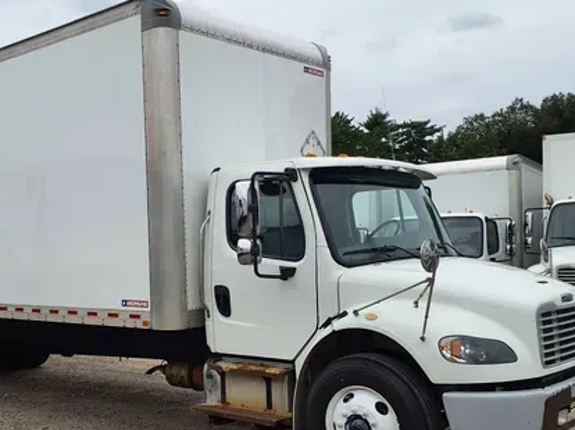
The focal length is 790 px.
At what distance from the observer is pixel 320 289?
19.4 feet

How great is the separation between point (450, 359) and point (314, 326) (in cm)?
116

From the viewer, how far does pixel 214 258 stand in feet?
21.2

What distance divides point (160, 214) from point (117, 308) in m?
1.01

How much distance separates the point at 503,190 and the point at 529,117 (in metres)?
42.4

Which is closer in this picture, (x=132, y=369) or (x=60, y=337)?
(x=60, y=337)

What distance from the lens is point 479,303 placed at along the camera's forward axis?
17.4 feet

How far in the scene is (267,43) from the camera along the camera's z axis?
24.7ft

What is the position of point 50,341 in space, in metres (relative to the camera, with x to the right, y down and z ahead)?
(-2.56, 1.37, 8.29)

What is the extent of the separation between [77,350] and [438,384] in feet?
14.1

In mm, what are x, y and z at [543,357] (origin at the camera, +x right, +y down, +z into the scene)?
(1674, 937, 5272)

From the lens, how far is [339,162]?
6227mm

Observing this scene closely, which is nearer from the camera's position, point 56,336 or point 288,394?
point 288,394

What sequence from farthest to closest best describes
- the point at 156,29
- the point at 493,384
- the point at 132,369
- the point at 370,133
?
the point at 370,133
the point at 132,369
the point at 156,29
the point at 493,384

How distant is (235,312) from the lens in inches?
250

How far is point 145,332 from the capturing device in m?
7.23

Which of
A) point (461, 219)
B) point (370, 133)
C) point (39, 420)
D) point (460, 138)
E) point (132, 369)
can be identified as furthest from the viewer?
point (460, 138)

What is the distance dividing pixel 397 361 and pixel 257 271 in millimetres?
1324

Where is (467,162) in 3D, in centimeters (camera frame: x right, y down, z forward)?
(341, -98, 1538)

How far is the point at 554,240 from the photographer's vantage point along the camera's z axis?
41.6ft

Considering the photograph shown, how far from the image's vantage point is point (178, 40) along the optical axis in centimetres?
658

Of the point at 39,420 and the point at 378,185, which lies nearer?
the point at 378,185

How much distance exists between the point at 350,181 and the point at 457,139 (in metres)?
55.9
